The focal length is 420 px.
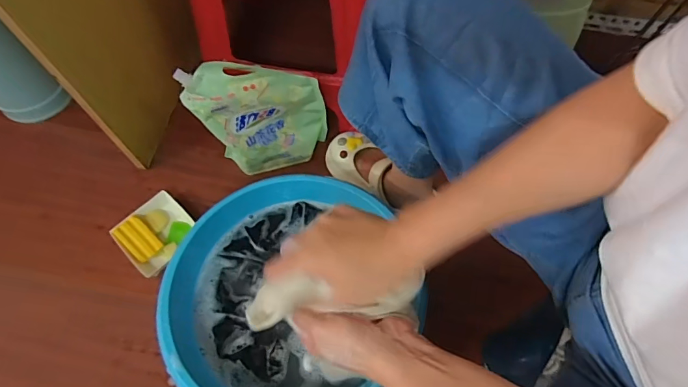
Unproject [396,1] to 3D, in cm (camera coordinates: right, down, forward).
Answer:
(4.8, -17.7, 39.1)

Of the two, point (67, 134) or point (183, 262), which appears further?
point (67, 134)

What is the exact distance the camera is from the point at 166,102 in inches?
33.46

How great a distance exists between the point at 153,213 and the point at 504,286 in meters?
0.68

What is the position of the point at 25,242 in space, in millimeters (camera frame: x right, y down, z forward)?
(-599, 92, 799)

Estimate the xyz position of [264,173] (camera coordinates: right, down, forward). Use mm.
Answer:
(-159, -41, 847)

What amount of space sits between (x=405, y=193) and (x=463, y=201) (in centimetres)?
38.5

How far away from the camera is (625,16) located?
95.6 centimetres

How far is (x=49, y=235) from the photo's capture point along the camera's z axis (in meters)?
0.80

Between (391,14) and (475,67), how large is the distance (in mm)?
92

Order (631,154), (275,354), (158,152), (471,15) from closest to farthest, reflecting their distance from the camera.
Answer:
(631,154) → (471,15) → (275,354) → (158,152)

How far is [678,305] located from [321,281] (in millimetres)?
239

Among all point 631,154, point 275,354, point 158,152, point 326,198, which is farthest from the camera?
point 158,152

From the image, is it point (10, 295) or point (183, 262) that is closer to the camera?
point (183, 262)

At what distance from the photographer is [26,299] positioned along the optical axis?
75.7 centimetres

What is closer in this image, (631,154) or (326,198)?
(631,154)

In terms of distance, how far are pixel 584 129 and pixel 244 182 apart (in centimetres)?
65.2

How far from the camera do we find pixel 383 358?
1.135 ft

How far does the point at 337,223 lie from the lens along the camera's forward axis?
14.50 inches

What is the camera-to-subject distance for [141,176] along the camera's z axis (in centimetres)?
85.2

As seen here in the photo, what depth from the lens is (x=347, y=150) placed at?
80.1cm

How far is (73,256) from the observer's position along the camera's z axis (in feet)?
2.56

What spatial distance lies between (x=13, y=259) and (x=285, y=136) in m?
0.55
